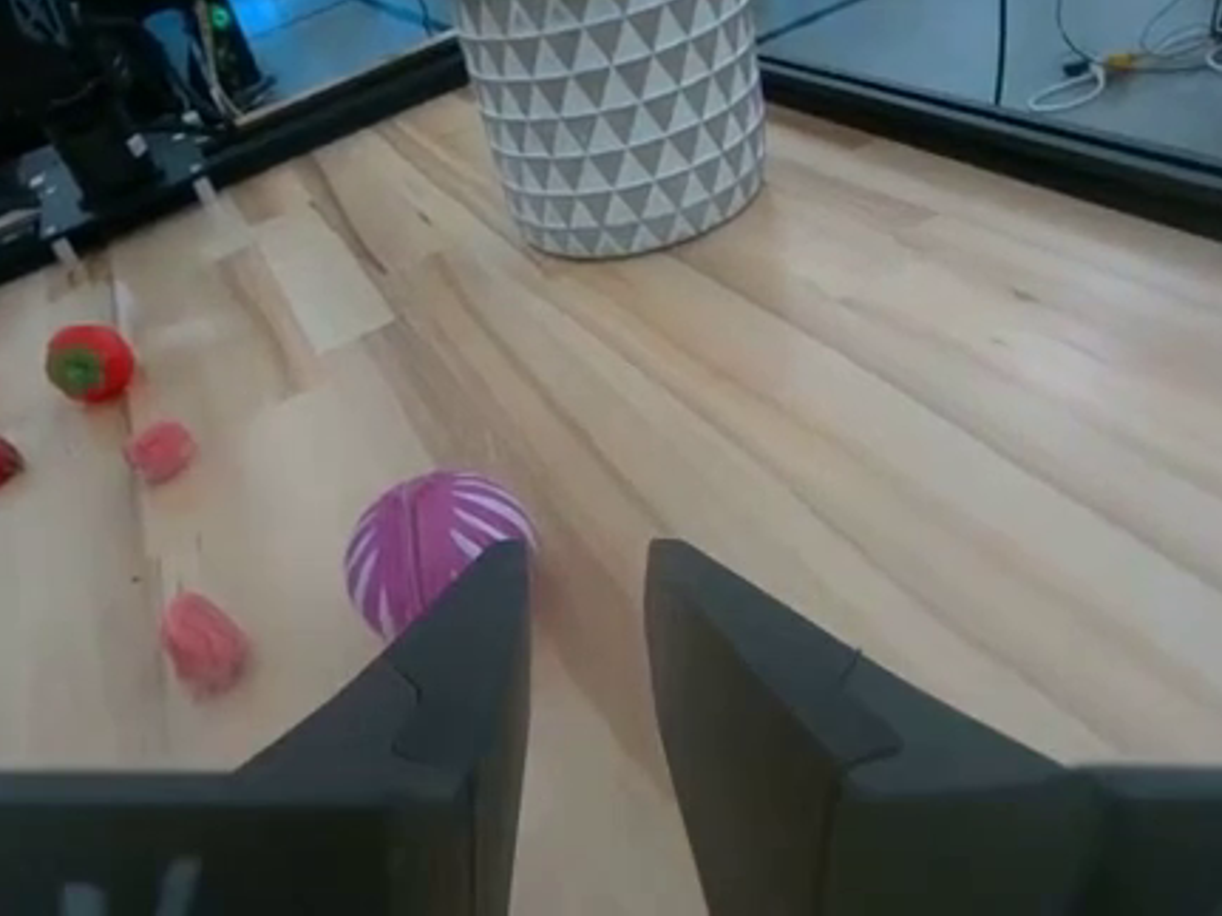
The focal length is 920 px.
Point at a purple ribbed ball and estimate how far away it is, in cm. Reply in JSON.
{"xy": [435, 545], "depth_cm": 25.3}
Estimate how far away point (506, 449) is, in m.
0.340
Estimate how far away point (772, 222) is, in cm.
41.6
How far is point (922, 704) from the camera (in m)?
0.066
